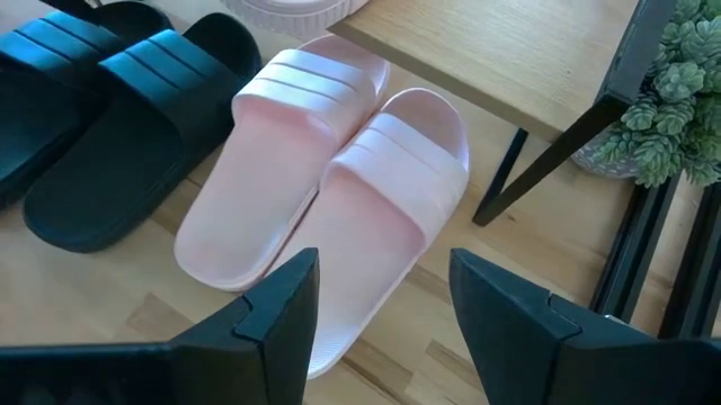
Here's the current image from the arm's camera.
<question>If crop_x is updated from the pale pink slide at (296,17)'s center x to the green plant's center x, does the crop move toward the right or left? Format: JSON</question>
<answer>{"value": "right"}</answer>
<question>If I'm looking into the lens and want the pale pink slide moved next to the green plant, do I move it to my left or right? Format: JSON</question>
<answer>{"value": "left"}</answer>
